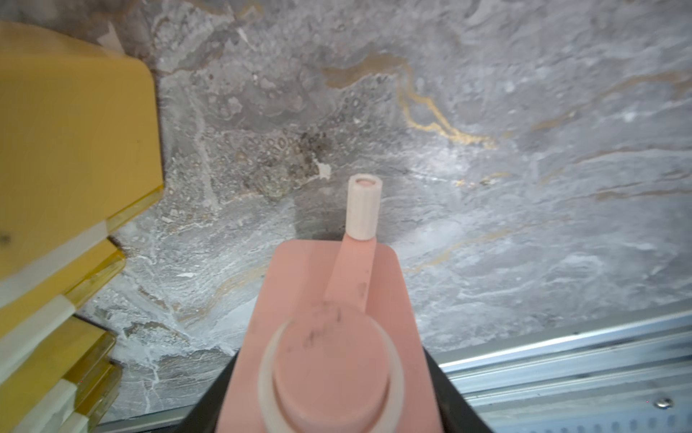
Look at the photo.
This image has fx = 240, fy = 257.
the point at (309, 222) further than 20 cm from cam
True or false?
False.

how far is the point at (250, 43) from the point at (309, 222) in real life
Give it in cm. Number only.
7.6

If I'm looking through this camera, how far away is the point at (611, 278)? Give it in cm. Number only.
12.5

